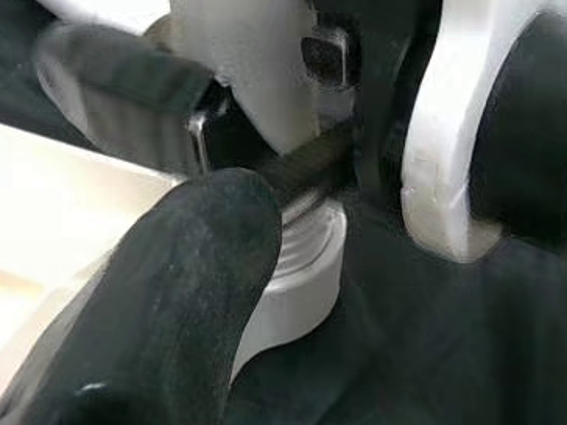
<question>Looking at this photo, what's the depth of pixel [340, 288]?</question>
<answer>22.2 centimeters.</answer>
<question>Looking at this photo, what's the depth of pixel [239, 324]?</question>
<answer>8.6 centimeters.</answer>
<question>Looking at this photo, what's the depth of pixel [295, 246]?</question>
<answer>18.5 centimeters.</answer>
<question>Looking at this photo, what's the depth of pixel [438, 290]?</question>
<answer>21.8 centimeters.</answer>
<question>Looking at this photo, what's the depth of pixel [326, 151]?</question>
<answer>13.9 centimeters.</answer>
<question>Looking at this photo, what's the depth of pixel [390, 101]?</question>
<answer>12.0 centimeters.</answer>
